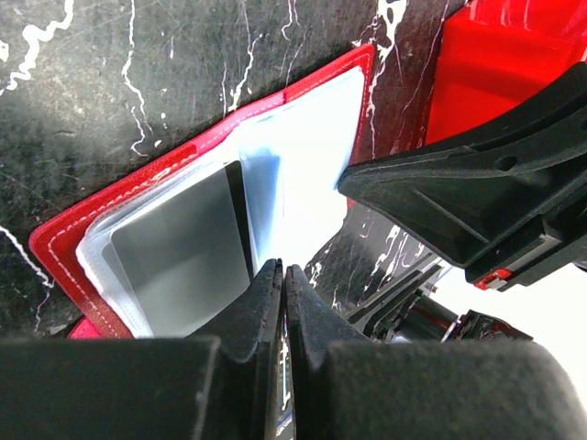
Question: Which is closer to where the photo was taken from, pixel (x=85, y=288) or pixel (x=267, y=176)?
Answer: pixel (x=85, y=288)

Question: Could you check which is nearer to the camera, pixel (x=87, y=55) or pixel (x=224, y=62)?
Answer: pixel (x=87, y=55)

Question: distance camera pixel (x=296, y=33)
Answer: 15.3cm

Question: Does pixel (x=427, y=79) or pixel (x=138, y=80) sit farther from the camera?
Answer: pixel (x=427, y=79)

